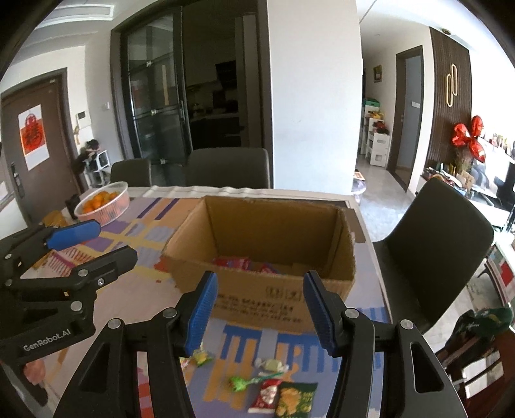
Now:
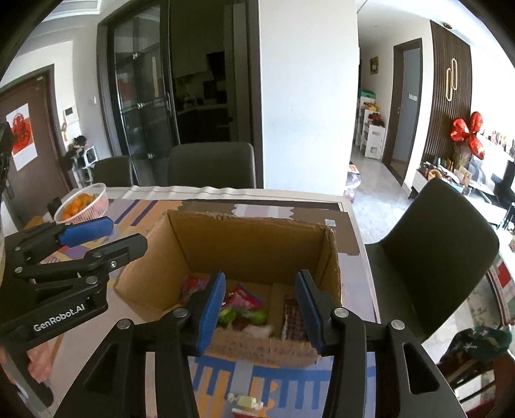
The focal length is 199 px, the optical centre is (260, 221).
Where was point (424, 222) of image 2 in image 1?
[423, 218]
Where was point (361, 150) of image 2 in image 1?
[366, 158]
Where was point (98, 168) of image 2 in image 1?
[116, 169]
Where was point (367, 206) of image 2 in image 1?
[373, 212]
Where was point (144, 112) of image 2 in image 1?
[157, 119]
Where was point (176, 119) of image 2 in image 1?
[189, 126]
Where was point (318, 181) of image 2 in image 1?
[326, 186]
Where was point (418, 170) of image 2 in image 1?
[422, 176]
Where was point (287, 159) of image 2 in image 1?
[296, 165]
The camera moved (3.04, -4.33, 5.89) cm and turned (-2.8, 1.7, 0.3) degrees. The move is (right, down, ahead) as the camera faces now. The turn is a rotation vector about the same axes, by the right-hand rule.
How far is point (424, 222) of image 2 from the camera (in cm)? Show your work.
Same point in image 1: (423, 218)
Lens distortion: too large to triangulate
Estimated depth ≈ 48.3 cm
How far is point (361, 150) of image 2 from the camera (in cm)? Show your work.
Same point in image 1: (366, 158)
Lens distortion: too large to triangulate
Estimated depth ≈ 316.2 cm
